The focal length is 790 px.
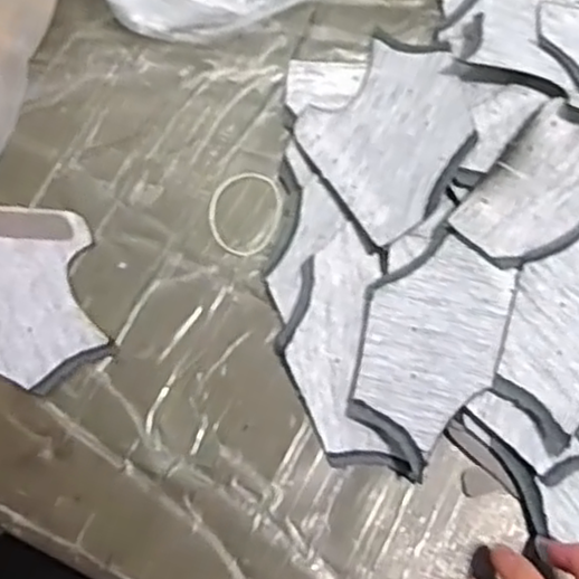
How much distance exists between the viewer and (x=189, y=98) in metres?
0.520

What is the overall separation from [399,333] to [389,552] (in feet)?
0.399

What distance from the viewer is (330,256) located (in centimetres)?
47.3

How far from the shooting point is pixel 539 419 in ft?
1.391

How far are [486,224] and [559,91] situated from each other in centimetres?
9.3

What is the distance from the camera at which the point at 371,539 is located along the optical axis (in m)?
0.426

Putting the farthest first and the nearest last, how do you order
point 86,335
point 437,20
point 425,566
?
point 437,20 > point 86,335 > point 425,566

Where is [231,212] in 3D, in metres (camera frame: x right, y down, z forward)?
(-0.035, -0.047, 0.494)

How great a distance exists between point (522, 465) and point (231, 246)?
0.700 feet

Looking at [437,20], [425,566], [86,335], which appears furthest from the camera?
[437,20]

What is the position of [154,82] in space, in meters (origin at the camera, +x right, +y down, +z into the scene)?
(-0.086, -0.132, 0.524)

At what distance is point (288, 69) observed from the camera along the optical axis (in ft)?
1.689

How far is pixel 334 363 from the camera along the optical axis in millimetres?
456

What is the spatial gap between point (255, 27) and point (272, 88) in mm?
44

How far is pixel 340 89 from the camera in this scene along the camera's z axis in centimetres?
51.1

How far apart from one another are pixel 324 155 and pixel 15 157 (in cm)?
19.2

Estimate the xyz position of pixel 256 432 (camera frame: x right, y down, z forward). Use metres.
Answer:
(-0.019, 0.081, 0.450)

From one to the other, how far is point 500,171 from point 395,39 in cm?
12.4

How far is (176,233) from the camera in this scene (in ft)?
1.615

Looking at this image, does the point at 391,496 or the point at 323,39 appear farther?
the point at 323,39

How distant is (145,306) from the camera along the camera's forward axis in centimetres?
47.5

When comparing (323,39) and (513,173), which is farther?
(323,39)
